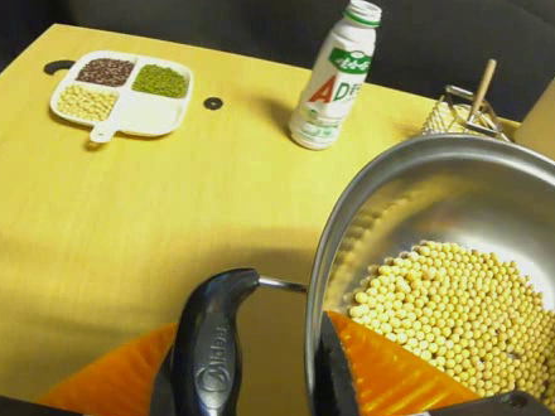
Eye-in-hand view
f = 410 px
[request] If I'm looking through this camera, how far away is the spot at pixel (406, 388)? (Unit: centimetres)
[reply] approximately 10.3 centimetres
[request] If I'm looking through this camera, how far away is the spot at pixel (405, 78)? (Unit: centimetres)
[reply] approximately 75.6 centimetres
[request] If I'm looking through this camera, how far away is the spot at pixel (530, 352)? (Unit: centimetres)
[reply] approximately 23.4 centimetres
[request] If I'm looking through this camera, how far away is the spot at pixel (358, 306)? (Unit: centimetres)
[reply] approximately 22.3 centimetres
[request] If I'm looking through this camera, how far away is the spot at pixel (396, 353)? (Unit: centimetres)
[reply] approximately 12.4 centimetres
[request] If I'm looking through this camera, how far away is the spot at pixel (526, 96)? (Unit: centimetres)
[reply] approximately 82.1 centimetres
